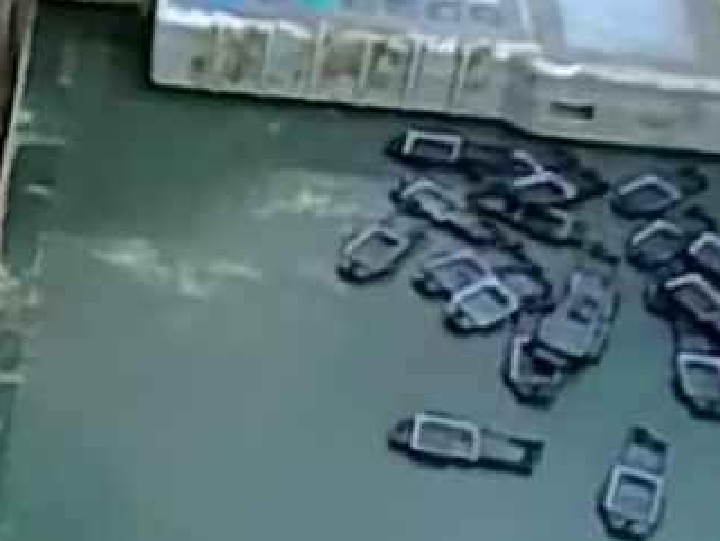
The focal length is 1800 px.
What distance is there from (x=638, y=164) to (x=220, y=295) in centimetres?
15.9

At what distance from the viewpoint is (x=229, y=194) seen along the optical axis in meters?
0.549

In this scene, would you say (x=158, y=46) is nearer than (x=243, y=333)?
No

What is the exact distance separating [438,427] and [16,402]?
111 mm

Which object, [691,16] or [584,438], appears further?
[691,16]

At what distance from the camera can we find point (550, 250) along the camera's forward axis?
551 mm

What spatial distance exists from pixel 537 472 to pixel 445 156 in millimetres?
138

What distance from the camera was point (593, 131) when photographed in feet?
1.973

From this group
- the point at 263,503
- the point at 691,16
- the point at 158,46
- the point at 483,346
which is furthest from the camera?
the point at 691,16

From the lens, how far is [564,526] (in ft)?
1.522

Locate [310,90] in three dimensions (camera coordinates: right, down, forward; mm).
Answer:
(-16, -59, 589)

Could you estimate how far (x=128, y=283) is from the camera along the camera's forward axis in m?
0.514

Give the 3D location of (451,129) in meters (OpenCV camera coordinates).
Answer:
(0.031, -0.047, 0.598)

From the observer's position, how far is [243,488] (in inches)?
18.06

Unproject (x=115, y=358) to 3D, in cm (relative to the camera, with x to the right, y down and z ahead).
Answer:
(-6.6, 2.4, 48.8)

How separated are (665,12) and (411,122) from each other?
11.1 cm

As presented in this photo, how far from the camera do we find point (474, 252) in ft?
1.788

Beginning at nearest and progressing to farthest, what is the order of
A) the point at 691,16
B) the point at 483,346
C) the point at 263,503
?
1. the point at 263,503
2. the point at 483,346
3. the point at 691,16

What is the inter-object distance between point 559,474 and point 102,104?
0.671ft

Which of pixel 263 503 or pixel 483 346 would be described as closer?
pixel 263 503

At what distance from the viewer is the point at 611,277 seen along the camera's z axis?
1.778 feet

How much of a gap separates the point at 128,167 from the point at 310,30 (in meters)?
0.075

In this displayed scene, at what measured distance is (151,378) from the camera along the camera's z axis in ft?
1.584
